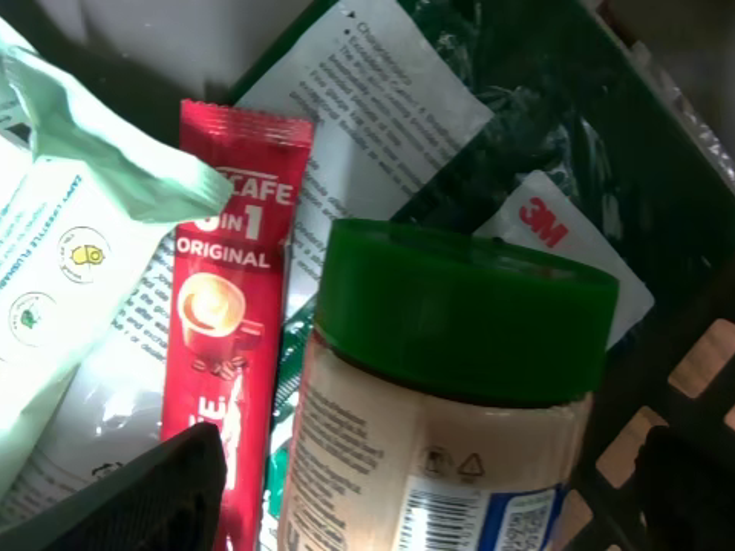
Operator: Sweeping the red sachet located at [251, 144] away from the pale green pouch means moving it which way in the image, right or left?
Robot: right
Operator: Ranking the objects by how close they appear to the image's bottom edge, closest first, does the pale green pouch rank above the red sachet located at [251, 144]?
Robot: yes
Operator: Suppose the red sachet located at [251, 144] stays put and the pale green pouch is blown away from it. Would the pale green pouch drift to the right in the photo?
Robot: no
